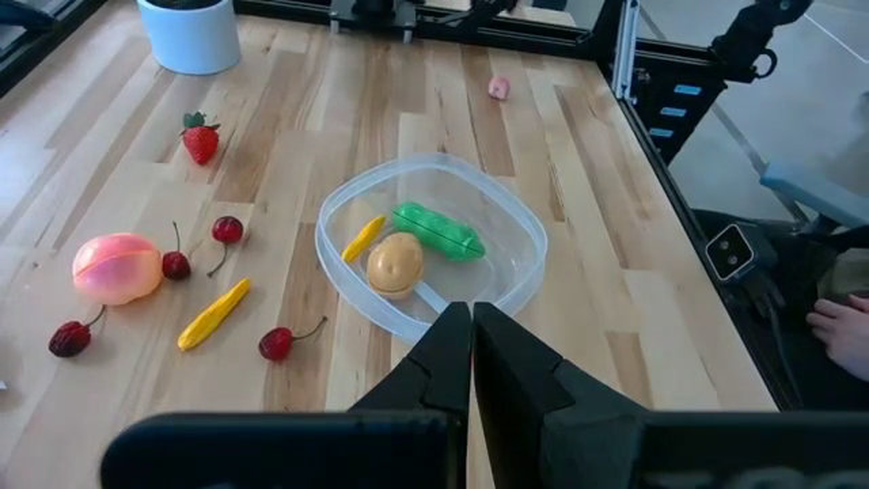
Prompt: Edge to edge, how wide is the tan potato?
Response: 1.8 inches

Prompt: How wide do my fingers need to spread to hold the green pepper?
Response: 1.2 inches

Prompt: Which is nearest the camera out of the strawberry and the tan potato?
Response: the tan potato

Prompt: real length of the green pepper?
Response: 3.5 inches

